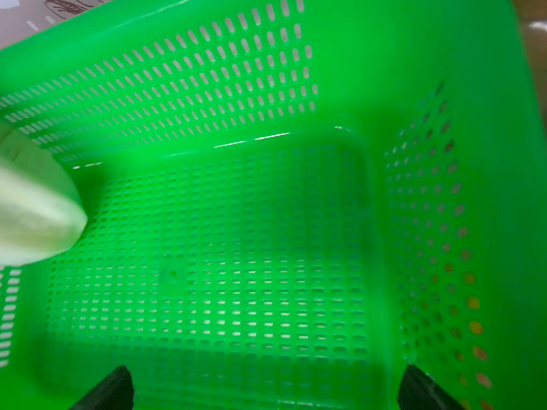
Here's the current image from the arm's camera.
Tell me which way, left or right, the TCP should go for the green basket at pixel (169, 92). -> left
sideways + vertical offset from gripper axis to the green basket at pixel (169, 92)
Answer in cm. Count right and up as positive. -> -6.3, 8.2
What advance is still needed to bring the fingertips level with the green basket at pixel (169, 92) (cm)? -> 13.1
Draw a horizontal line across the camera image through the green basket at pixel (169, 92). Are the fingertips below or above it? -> below
